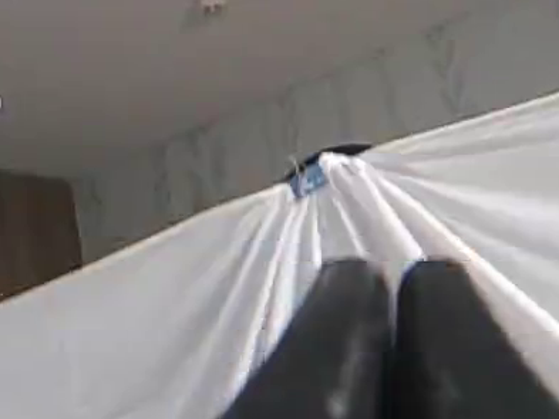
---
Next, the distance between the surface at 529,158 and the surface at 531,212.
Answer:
roughly 0.07 meters
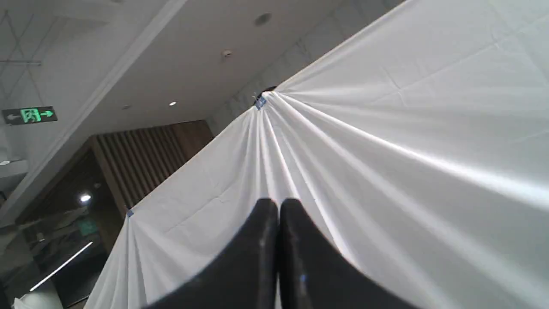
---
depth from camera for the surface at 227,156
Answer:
roughly 1.43 meters
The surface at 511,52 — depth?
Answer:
roughly 1.01 meters
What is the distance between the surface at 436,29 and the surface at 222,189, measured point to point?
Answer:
roughly 0.90 meters
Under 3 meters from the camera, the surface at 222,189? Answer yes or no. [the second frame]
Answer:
yes
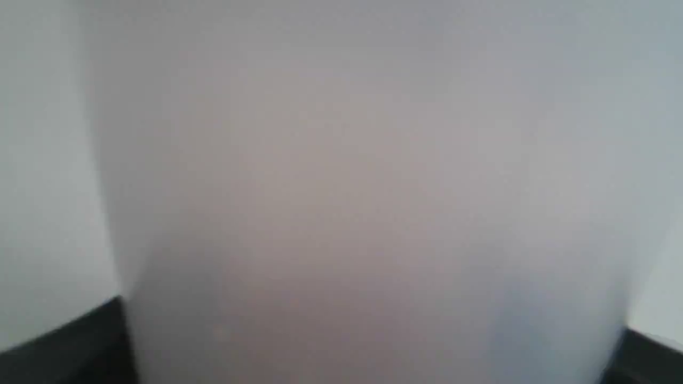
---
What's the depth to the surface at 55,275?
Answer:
roughly 0.20 meters
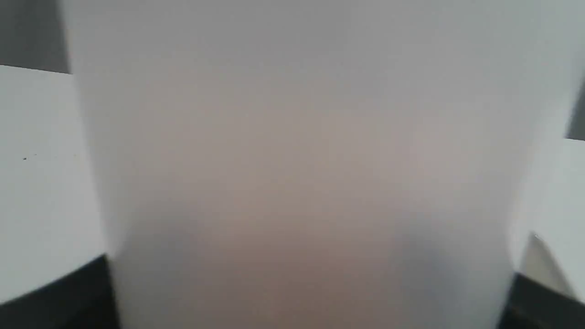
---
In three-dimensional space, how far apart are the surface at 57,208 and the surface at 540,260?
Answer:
roughly 0.31 meters
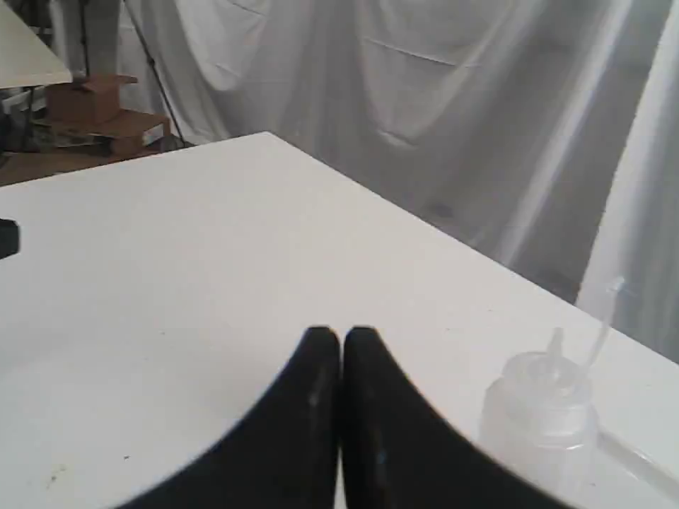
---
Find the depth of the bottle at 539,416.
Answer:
roughly 0.39 meters
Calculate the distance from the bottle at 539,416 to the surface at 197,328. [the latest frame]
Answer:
roughly 0.41 meters
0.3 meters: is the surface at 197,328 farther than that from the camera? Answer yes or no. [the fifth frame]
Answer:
yes
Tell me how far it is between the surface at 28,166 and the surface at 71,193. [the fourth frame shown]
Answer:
roughly 0.05 meters
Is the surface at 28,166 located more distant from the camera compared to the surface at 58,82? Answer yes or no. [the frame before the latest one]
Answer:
no
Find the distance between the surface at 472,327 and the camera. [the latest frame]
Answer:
roughly 0.75 meters
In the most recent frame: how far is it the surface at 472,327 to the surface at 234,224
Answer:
roughly 0.37 meters
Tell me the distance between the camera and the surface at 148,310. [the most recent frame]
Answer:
roughly 0.71 meters
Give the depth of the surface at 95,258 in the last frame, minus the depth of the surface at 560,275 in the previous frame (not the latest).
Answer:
0.53 meters
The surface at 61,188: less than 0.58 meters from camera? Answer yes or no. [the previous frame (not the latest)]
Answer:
yes
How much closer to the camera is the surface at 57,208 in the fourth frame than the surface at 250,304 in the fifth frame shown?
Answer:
0.49 meters
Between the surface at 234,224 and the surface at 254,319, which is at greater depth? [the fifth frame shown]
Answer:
the surface at 234,224
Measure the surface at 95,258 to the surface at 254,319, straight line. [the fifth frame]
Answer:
roughly 0.23 meters
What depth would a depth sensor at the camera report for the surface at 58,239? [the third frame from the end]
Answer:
roughly 0.22 meters
